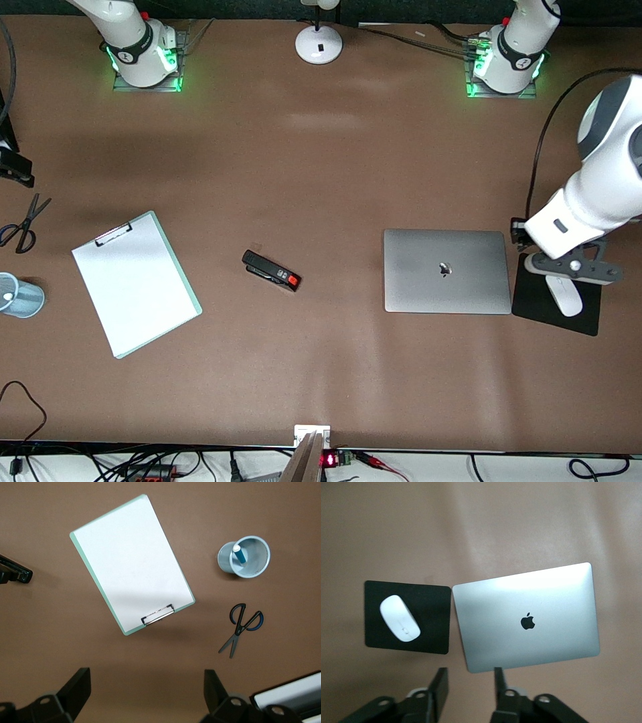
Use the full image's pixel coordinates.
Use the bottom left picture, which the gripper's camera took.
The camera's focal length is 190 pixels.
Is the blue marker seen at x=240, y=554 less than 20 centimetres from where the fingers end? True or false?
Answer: False
